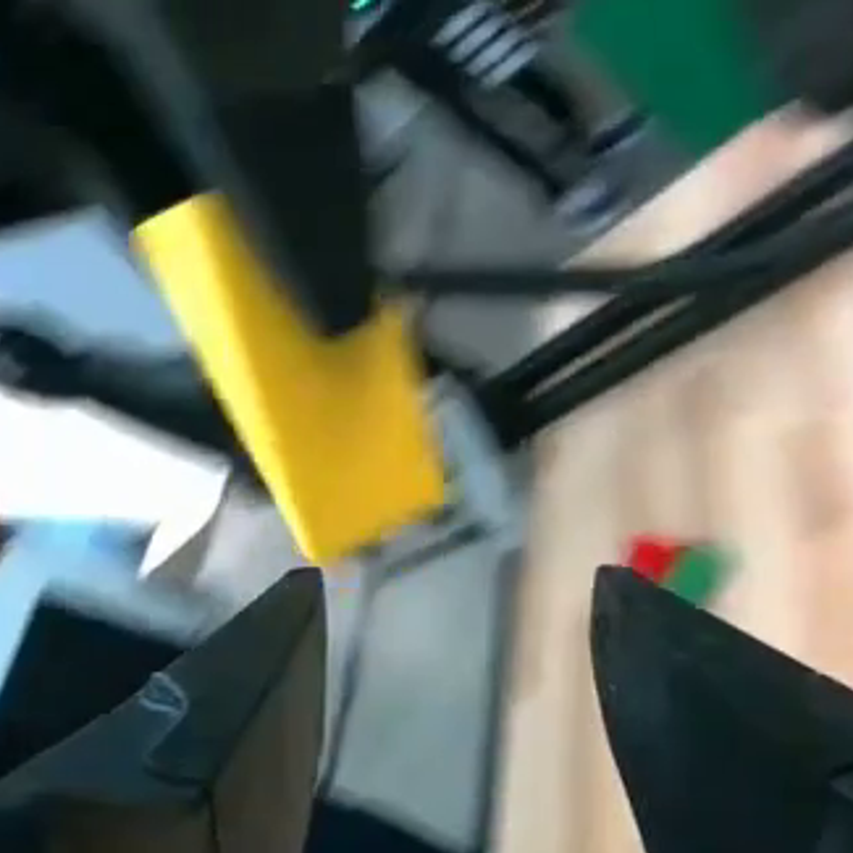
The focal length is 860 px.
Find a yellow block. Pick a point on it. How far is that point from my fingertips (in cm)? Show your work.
Where the fingertips would meet: pixel (481, 612), depth: about 10.9 cm
Yellow block: pixel (324, 395), depth: about 13.6 cm
Ahead = object depth - fingertip depth = 13.6 - 10.9 = 2.7 cm
Right of the fingertips: about -2.2 cm
Down from the fingertips: about -3.0 cm
Distance = sqrt(ahead^2 + right^2 + down^2) = sqrt(2.7^2 + (-2.2)^2 + (-3.0)^2) = 4.6 cm
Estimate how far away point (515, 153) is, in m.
2.15
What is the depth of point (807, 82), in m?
0.45
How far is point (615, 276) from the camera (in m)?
0.59
